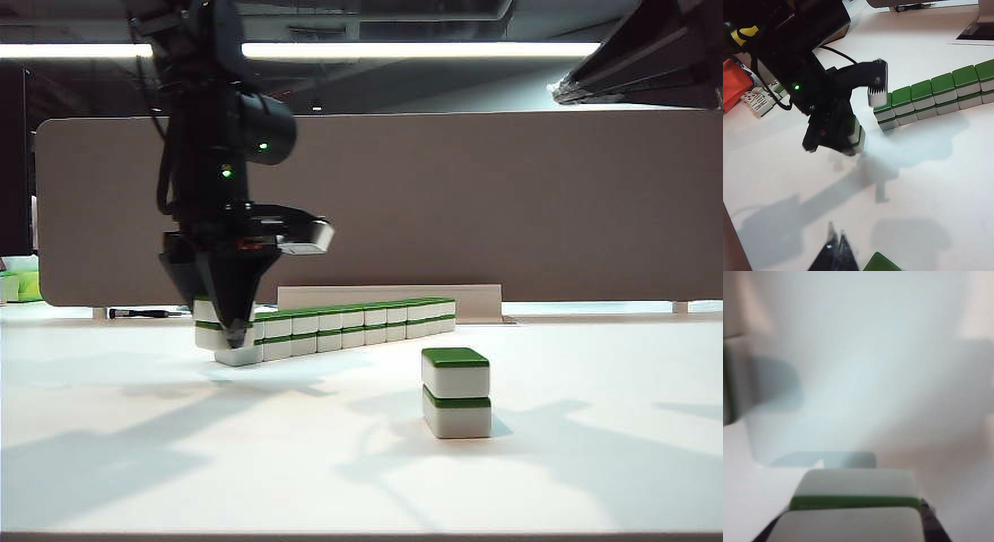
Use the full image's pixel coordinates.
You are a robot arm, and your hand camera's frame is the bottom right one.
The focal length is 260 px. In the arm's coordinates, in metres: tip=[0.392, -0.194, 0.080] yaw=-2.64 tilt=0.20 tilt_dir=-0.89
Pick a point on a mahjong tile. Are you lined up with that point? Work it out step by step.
Mahjong tile: at (853, 516)
Spot straight below the gripper: (869, 455)
Error right in the picture ≈ 0.000 m
Error up in the picture ≈ 0.011 m (measured in the arm's xy plane; from this camera angle, the point appears below the landing spot)
Picture right, in the arm's axes = (cos(yaw), sin(yaw)) = (cos(-2.64), sin(-2.64)) = (-0.877, -0.481)
Picture up, in the arm's axes = (-sin(yaw), cos(yaw)) = (0.481, -0.877)
Move = error right × picture right + error up × picture up = 0.000 × (-0.877, -0.481) + 0.011 × (0.481, -0.877) = (0.005, -0.010) m
Target = tip + move = (0.392, -0.194) + (0.005, -0.010) = (0.397, -0.204) m
Length of the move = √(0.005² + (-0.010)²) = 0.011 m
Lined up (within 0.02 m)? 0.011 < 0.02, so yes
